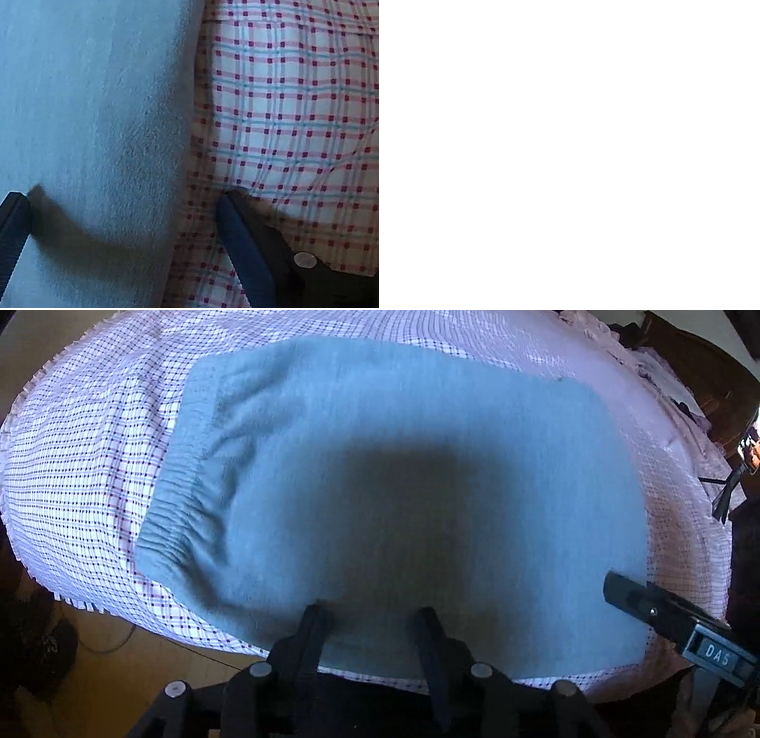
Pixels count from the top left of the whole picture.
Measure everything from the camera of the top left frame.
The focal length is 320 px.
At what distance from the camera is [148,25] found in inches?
4.16

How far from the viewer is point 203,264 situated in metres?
0.101

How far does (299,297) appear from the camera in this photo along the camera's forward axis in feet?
0.222

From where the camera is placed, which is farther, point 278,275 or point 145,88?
point 145,88

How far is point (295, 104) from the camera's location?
10.1 cm

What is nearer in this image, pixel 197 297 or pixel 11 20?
pixel 197 297

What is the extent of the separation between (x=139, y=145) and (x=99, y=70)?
1.24 inches

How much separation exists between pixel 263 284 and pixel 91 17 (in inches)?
4.31

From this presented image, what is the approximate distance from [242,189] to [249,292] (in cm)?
3.4

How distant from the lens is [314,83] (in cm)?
10.0

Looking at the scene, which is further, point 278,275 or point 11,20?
point 11,20

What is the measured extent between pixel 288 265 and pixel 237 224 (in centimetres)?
2.2

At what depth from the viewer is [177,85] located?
0.335 ft

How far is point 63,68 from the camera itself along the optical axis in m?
0.113

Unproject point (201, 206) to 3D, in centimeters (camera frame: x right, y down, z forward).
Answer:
(0.4, 1.7, 10.6)

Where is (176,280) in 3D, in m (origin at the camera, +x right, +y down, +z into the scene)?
(-0.003, 0.041, 0.101)

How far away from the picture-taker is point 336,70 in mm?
99

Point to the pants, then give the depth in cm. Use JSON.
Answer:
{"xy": [45, 75], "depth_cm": 11.6}
